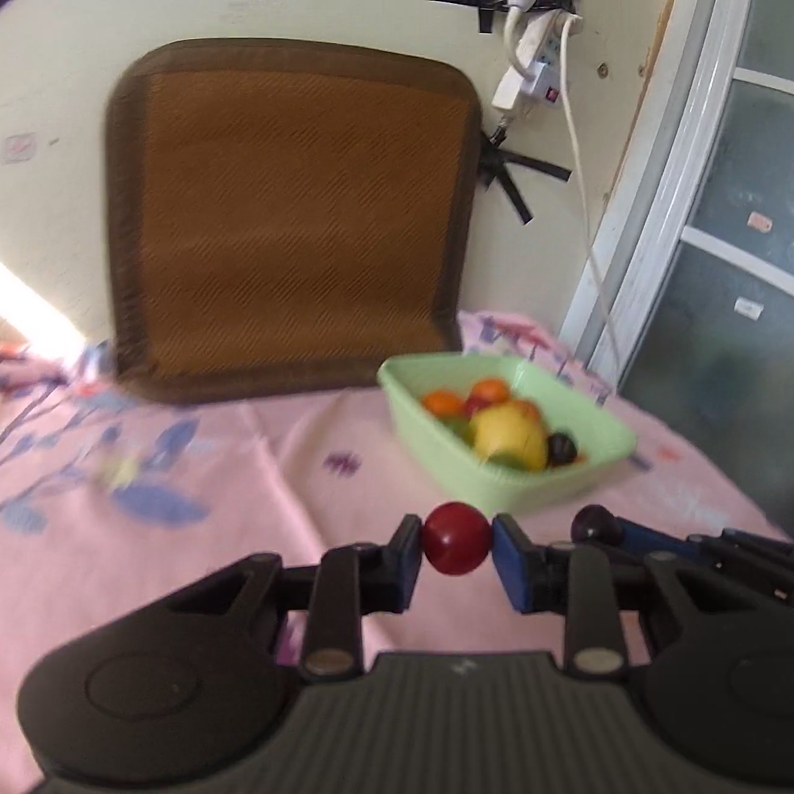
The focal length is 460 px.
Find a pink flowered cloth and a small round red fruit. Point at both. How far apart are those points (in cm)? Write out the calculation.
Pink flowered cloth: pixel (209, 489), depth ≈ 25.7 cm
Small round red fruit: pixel (457, 538), depth ≈ 14.2 cm
Difference in the image plane ≈ 16.1 cm
Depth difference = 25.7 - 14.2 = 11.5 cm
Distance = √(difference in the image plane² + depth difference²) = √(16.1² + 11.5²) = 19.8 cm
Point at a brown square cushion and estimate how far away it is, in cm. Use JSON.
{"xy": [289, 220], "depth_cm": 37.9}
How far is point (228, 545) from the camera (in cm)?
22.6
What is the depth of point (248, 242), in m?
0.368
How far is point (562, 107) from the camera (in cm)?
48.7
